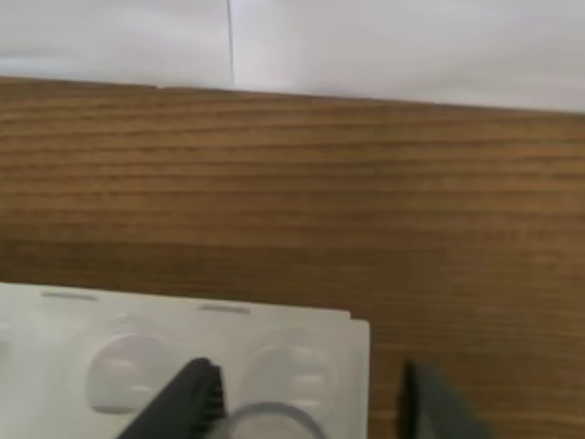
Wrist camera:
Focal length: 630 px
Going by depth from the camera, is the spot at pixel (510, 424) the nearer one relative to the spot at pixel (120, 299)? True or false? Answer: False.
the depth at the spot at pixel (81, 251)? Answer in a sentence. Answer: The camera is 24 cm from the spot at pixel (81, 251).
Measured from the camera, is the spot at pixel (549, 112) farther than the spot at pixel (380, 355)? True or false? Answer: True.
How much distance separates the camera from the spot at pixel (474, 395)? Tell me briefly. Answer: Approximately 21 cm.
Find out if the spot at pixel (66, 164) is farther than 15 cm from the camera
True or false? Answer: True.
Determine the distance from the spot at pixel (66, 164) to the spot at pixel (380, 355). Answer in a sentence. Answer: That's roughly 15 cm.
